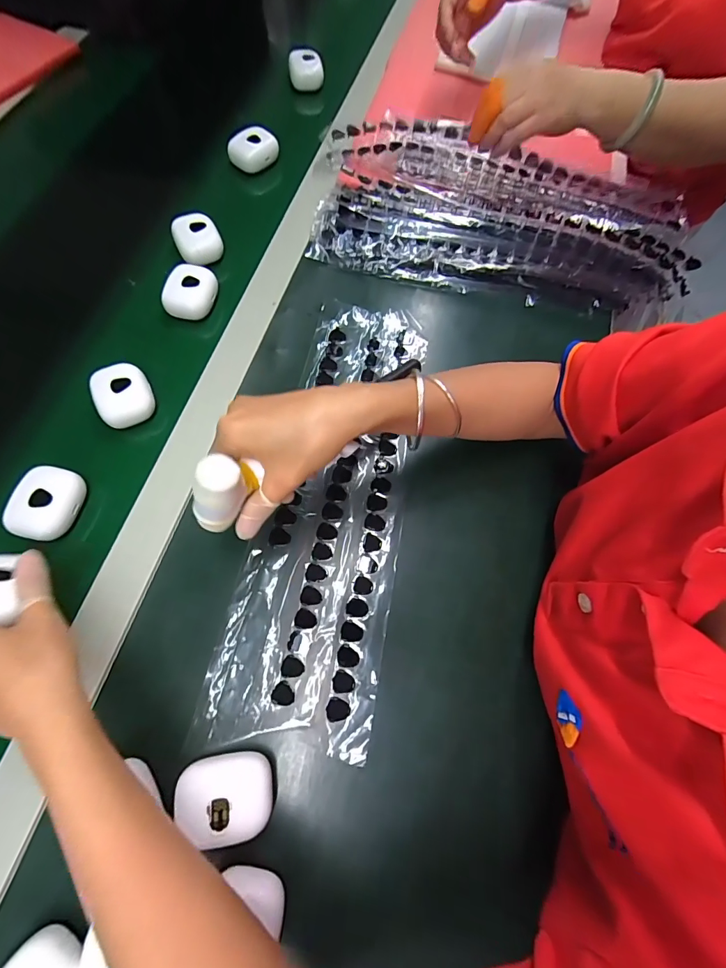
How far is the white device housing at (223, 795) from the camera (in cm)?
26.3
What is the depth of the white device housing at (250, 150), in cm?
49.6
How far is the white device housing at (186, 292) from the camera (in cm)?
41.5
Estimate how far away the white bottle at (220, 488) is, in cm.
24.3
